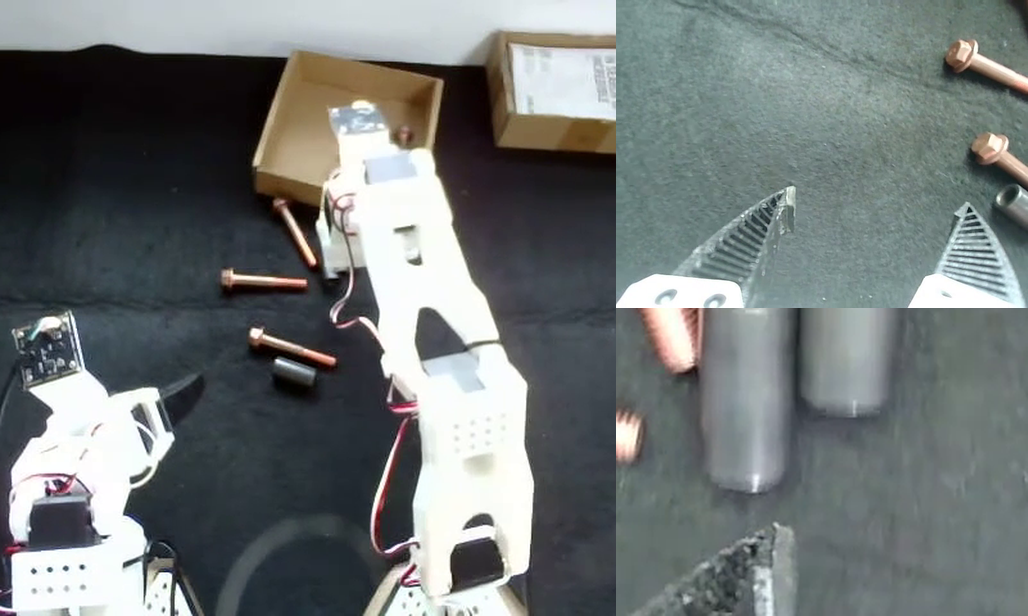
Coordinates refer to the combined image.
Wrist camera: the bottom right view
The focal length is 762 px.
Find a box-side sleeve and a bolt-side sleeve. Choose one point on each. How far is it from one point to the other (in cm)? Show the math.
Box-side sleeve: pixel (847, 308), depth ≈ 14.1 cm
Bolt-side sleeve: pixel (746, 386), depth ≈ 14.3 cm
Difference in the image plane ≈ 2.4 cm
Depth difference = 14.3 - 14.1 = 0.2 cm
Distance = sqrt(difference in the image plane^2 + depth difference^2) = sqrt(2.4^2 + 0.2^2) = 2.4 cm
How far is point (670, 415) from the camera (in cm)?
15.7
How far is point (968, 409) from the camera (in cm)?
15.6
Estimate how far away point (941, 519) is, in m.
0.164
